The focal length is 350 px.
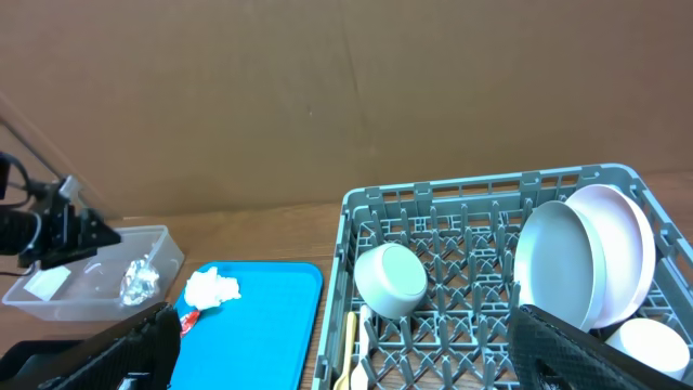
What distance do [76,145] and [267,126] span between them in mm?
513

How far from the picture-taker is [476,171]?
0.73 m

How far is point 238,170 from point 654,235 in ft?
2.53

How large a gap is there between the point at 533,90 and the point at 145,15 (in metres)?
0.68

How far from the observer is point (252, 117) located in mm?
710

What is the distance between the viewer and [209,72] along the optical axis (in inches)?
25.76

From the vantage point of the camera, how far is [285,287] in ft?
2.25

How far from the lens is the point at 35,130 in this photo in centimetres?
83.3

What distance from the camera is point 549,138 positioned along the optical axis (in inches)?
25.62

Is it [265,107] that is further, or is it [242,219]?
[242,219]

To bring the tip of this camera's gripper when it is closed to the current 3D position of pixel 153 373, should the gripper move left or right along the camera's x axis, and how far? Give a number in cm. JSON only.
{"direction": "left", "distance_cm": 4.5}

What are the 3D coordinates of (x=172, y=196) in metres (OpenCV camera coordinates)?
(-0.450, 0.008, 0.923)

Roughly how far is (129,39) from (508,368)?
82.2cm

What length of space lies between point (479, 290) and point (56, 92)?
927mm

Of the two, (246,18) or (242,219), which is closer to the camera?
(246,18)

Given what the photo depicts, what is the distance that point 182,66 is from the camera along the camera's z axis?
0.65m

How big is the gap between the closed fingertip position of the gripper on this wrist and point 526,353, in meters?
0.05

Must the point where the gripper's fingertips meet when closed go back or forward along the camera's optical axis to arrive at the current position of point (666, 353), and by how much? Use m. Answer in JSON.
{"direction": "forward", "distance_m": 0.265}

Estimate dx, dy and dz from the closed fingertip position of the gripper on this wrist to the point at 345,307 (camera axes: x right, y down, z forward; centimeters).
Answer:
(0.5, 15.0, 47.7)

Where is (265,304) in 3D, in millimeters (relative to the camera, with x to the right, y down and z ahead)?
(-147, 212, 668)

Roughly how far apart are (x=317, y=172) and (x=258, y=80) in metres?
0.24

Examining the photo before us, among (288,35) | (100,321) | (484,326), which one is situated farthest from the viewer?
(100,321)

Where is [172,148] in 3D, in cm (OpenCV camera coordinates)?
(-39.2, -10.2, 80.4)

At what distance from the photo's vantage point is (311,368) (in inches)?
21.96

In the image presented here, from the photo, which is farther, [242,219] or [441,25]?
[242,219]

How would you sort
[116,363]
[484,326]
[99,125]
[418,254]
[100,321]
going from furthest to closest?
1. [99,125]
2. [100,321]
3. [418,254]
4. [484,326]
5. [116,363]

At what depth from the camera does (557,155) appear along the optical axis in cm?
67.4
